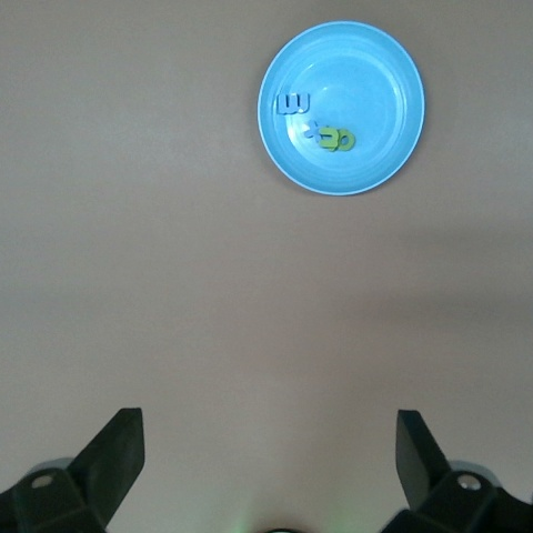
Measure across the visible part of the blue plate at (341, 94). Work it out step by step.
Physical span ≈ 19.9 cm
Opposite edges: (258, 108), (423, 108)
Apparent span = 423 - 258 = 165 px
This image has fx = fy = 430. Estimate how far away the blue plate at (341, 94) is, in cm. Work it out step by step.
Distance from the camera = focal length × physical span / apparent span = 430 × 19.9 / 165 = 51.9 cm
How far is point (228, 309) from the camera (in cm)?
60.1
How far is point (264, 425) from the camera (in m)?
0.635
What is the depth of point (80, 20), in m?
0.536
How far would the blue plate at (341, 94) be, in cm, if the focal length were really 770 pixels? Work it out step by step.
Distance from the camera = focal length × physical span / apparent span = 770 × 19.9 / 165 = 92.9 cm
